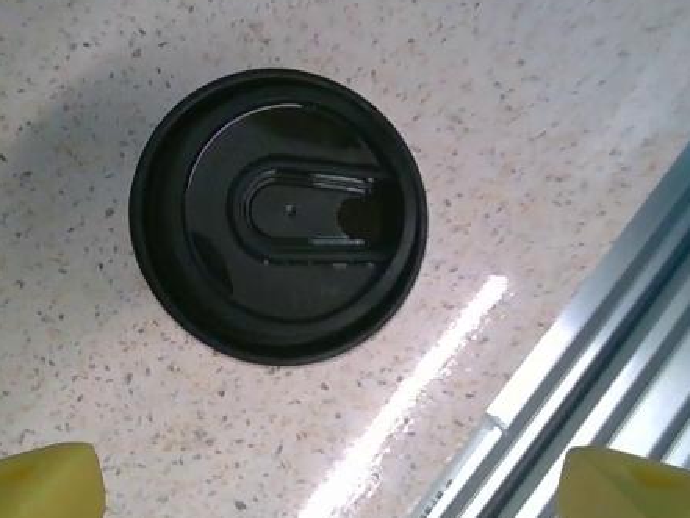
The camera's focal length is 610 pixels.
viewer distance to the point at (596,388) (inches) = 12
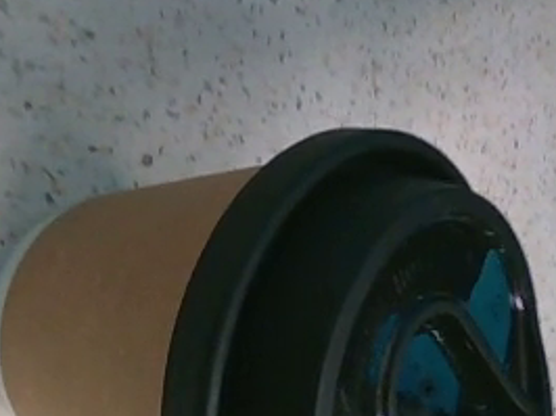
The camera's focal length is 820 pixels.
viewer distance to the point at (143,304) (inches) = 5
